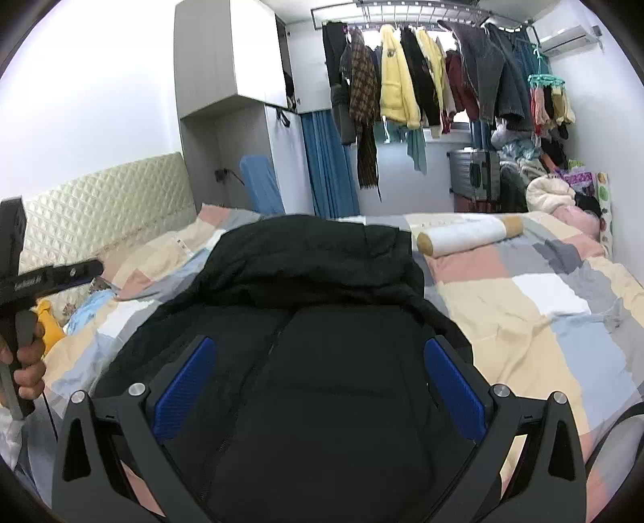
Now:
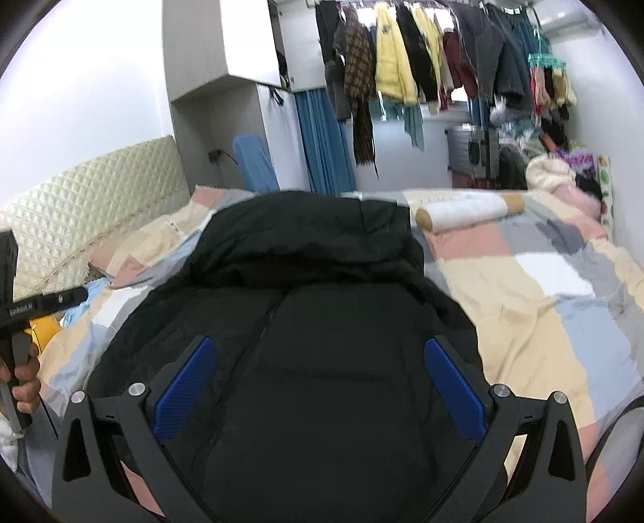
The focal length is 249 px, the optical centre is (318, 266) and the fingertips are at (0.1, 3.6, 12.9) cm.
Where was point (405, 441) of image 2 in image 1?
[404, 449]
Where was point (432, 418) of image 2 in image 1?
[429, 429]
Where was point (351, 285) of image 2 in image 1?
[355, 306]
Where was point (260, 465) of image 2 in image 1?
[268, 471]
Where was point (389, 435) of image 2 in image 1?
[390, 444]
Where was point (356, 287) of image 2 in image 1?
[360, 309]
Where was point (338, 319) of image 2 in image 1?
[342, 338]
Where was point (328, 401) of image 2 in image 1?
[333, 413]
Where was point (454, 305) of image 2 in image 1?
[452, 326]
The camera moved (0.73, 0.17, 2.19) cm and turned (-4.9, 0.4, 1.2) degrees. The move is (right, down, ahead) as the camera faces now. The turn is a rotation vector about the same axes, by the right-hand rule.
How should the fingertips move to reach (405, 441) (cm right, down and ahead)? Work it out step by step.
Match in image 1: (404, 449)
Lens distortion: too large to triangulate
Estimated depth ≈ 15.9 cm
Right of the camera ≈ 7.2 cm
Down from the camera ≈ 14.6 cm
Offset = (right, down, depth) - fingertips = (7.2, 14.6, 15.9) - (0.1, 3.6, 12.9) = (7.1, 11.0, 3.0) cm
Between the fingers? no
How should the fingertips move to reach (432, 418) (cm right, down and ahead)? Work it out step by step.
Match in image 1: (429, 429)
Lens distortion: too large to triangulate
Estimated depth ≈ 17.4 cm
Right of the camera ≈ 10.1 cm
Down from the camera ≈ 13.6 cm
Offset = (right, down, depth) - fingertips = (10.1, 13.6, 17.4) - (0.1, 3.6, 12.9) = (10.0, 10.0, 4.5) cm
Between the fingers? no
